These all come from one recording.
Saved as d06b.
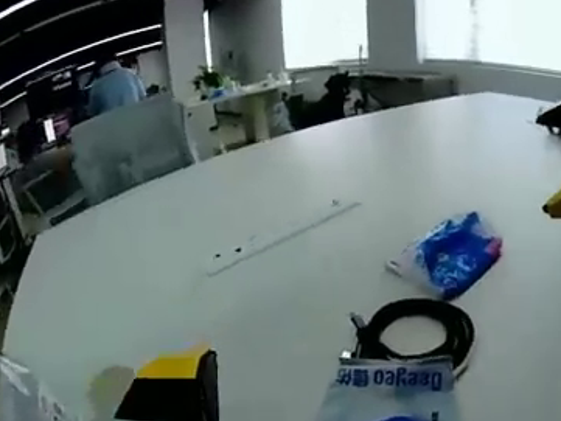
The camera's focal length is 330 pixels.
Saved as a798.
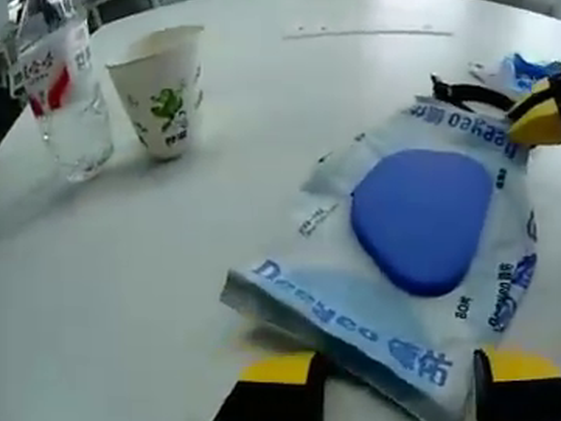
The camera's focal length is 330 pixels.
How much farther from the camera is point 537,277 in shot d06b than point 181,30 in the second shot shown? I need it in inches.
3.3 inches
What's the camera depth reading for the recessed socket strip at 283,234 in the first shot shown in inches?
20.6 inches
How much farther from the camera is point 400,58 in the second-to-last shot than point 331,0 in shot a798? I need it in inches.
78.8 inches
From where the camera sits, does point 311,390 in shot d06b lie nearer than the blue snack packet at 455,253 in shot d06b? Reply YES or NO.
YES
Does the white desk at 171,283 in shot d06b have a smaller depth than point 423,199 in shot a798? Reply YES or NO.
NO
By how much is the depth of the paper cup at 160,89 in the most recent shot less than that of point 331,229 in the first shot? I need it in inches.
12.4 inches
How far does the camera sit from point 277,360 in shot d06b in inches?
12.0 inches
